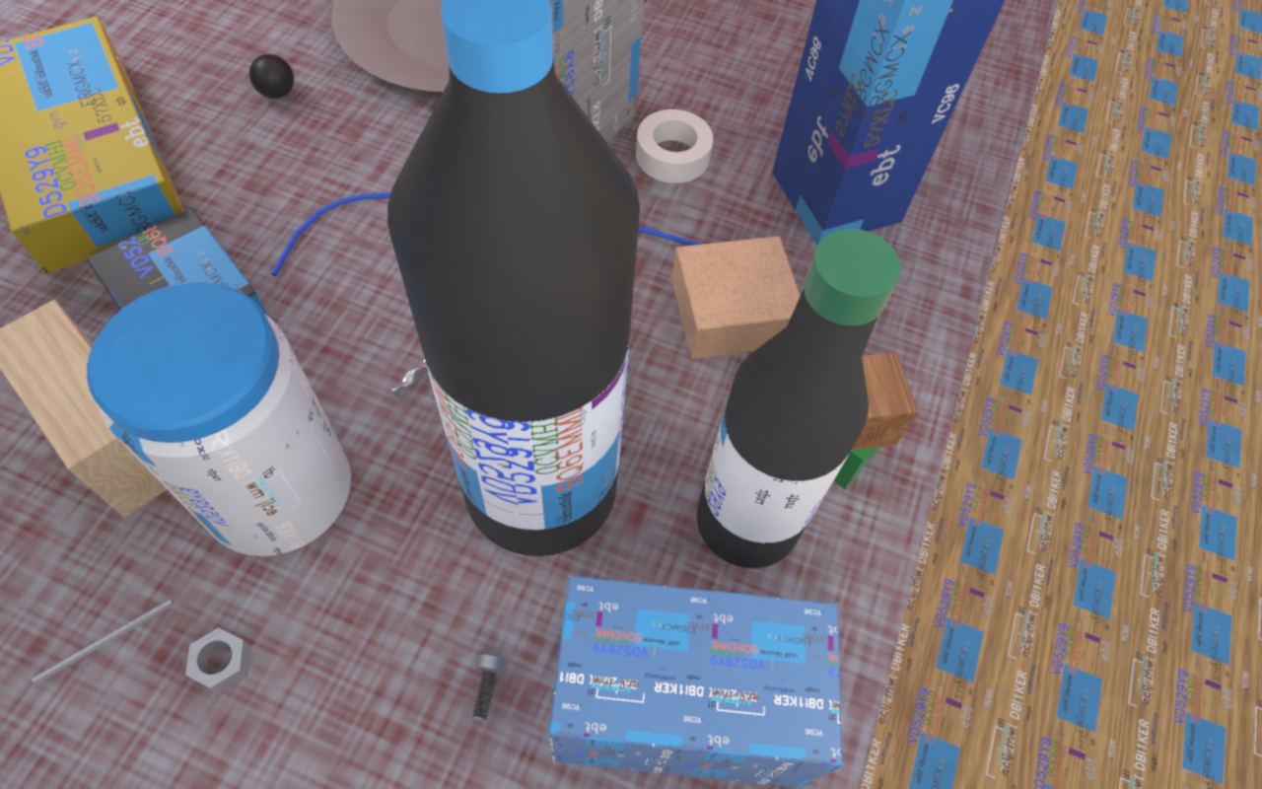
Operator: Say which is more distant from the camera: the bottle seen at (520, 280) or the bolt seen at (487, 682). Answer in a sentence.
Robot: Comparing the bottle seen at (520, 280) with the bolt seen at (487, 682), the object at greater depth is the bolt.
Operator: How far is the nut seen at (207, 649) from where the picture was taken? Answer in a sentence.
Robot: The z-distance from the camera to the nut seen at (207, 649) is 446 millimeters.
Operator: Is pixel (459, 202) nearer to the camera than the box seen at (733, 294), or the other way round? Answer in a sentence.
Robot: From the camera's viewpoint, the closer of the box seen at (733, 294) and pixel (459, 202) is pixel (459, 202).
Operator: Tell me the depth offset from pixel (171, 381) to pixel (543, 735). Answer in a sentence.
Robot: Pixel (543, 735) is more remote from the camera than pixel (171, 381) by 74 millimeters.
Operator: From the viewpoint of this shot, is pixel (426, 494) under 980 millimeters away?
Robot: Yes.
Operator: From the camera, how far is pixel (1243, 437)? Answer in a sentence.
Robot: The z-distance from the camera to pixel (1243, 437) is 1483 millimeters.
